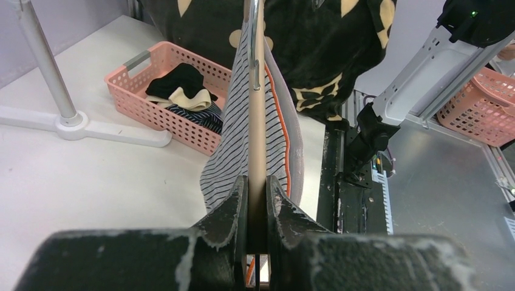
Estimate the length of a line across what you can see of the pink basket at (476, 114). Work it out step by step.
Actual size ~ 24.5 cm
Edges: (471, 137), (498, 73)
Apparent size = sqrt((498 - 471)**2 + (137 - 73)**2) = 69 px
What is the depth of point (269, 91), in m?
0.174
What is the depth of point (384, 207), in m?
0.599
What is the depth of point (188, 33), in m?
0.644
